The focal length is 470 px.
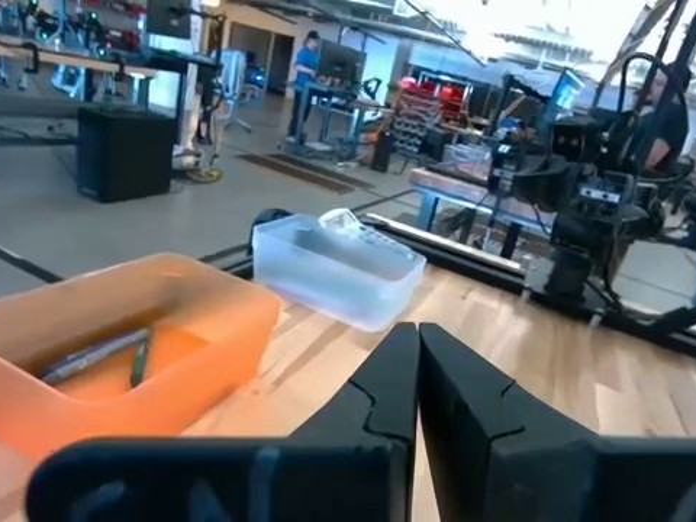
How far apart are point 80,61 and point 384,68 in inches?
116.11

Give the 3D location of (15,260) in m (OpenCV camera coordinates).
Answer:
(-1.548, -0.003, 2.290)

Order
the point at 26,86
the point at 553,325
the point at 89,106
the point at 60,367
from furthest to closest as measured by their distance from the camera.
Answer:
1. the point at 26,86
2. the point at 89,106
3. the point at 553,325
4. the point at 60,367

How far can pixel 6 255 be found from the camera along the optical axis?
2.32 m

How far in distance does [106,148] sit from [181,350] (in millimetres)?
3214

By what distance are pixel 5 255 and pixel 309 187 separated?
2978mm

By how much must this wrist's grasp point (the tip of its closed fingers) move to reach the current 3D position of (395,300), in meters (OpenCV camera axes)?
(0.034, 0.024, 0.405)

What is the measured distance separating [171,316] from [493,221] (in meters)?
1.49

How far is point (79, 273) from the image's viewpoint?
2.31 metres

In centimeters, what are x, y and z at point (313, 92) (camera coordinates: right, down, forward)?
(-36.6, -186.5, 523.6)

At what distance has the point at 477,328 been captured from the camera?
575mm

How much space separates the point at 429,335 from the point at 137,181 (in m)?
3.73

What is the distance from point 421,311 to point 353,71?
196.43 inches

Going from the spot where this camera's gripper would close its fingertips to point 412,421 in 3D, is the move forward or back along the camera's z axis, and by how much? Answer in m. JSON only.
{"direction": "back", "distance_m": 0.046}

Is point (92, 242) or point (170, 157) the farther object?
point (170, 157)

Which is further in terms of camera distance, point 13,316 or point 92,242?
point 92,242

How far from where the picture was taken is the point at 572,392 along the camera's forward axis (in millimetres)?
476

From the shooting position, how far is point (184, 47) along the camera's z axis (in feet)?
13.70

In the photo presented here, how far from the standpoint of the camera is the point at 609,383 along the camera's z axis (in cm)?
51.1

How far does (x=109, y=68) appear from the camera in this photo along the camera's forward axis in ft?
11.33

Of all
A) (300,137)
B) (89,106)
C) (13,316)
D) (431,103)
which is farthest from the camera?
(300,137)

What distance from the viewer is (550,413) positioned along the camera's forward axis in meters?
0.06

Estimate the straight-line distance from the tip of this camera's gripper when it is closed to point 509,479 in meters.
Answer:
0.06

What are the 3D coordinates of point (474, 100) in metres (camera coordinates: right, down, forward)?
(1.303, -1.639, 4.729)

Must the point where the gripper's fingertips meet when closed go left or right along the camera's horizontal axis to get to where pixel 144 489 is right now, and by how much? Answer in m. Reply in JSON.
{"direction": "left", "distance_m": 0.033}

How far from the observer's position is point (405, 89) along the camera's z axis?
5.00 m

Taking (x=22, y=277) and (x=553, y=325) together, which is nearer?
(x=553, y=325)
